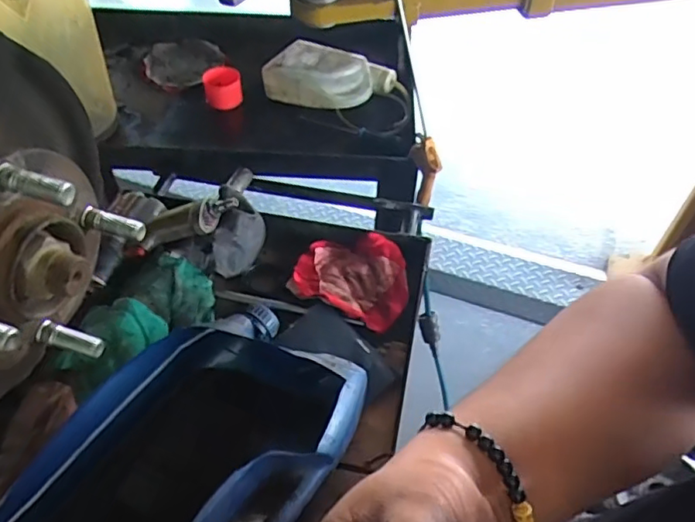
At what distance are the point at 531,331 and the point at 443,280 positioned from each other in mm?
292

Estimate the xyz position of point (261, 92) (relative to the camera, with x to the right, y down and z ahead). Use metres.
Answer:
(-0.158, -0.312, 1.061)

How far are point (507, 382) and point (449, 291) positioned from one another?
144.0 centimetres

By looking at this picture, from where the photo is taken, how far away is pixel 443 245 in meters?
1.81

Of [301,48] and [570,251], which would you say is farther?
[570,251]

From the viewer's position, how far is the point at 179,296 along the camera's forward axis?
704 mm

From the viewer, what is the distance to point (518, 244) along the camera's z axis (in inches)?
72.73

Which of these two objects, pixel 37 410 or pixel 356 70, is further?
pixel 356 70

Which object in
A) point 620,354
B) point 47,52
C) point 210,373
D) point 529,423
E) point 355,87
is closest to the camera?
point 529,423

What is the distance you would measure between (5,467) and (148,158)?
49.4 centimetres

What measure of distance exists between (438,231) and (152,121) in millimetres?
1065

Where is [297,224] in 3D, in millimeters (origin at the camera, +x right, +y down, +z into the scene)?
(-70, -52, 805)

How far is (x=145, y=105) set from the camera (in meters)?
1.04

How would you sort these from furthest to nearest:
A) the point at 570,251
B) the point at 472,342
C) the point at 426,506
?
the point at 570,251
the point at 472,342
the point at 426,506

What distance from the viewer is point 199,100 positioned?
3.617ft

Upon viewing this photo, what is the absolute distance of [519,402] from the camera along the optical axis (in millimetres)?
286

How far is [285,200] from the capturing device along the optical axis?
88.1 centimetres

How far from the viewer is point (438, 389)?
1168 mm

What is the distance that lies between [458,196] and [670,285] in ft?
5.48

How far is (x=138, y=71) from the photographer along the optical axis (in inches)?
43.80

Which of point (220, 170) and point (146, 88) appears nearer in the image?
point (220, 170)

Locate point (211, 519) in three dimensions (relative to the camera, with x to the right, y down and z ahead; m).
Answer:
(-0.113, 0.214, 0.475)
